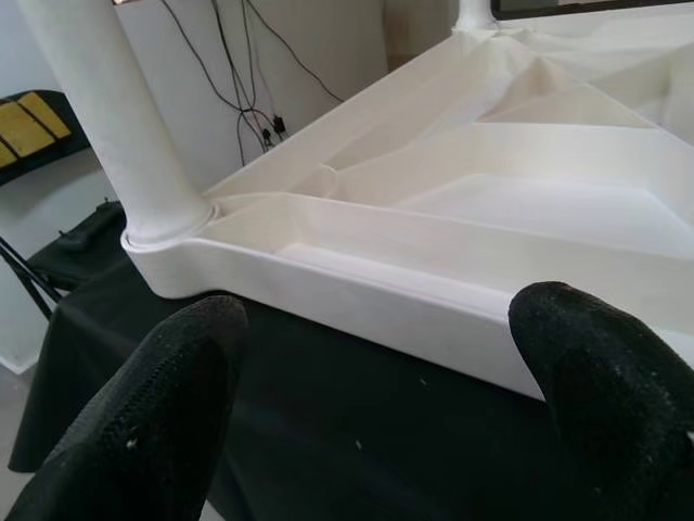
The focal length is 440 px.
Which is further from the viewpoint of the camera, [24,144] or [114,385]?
[24,144]

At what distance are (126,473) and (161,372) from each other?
15mm

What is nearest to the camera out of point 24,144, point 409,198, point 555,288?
point 555,288

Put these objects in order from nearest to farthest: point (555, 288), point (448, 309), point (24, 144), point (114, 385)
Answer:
1. point (114, 385)
2. point (555, 288)
3. point (448, 309)
4. point (24, 144)

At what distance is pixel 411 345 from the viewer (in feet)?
0.556

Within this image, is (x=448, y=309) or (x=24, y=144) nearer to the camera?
(x=448, y=309)

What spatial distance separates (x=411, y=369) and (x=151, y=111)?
15.8cm

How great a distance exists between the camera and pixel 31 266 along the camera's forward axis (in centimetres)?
102.2

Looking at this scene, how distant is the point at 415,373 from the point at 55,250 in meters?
1.141

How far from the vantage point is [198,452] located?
0.071 metres

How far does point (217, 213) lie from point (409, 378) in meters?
0.126

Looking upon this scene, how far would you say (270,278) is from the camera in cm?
19.7

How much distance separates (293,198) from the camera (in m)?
0.221

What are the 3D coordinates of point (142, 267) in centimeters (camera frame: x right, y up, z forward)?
(-10.3, -0.6, 22.3)

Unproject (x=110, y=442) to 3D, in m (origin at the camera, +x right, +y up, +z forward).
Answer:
(-0.031, -0.025, 0.058)

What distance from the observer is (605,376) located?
6.9cm

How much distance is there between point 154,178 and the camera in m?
0.197

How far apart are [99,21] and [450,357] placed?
185mm

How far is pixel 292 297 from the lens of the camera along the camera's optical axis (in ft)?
0.648

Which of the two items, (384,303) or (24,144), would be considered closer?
(384,303)

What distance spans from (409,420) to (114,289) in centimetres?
18.9

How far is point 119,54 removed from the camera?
180 millimetres

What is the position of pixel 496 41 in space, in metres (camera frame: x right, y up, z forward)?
(0.158, 0.224, 0.458)
